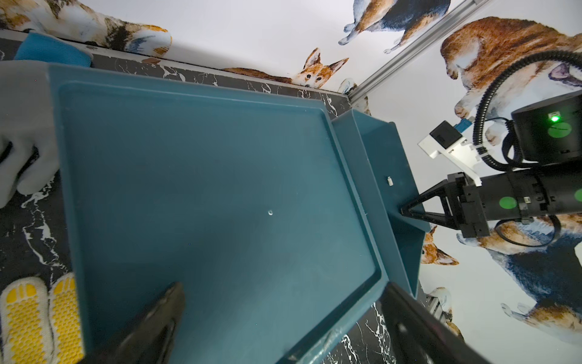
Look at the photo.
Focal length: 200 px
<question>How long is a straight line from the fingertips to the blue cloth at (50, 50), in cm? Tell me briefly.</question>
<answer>It's 40.3 cm.</answer>
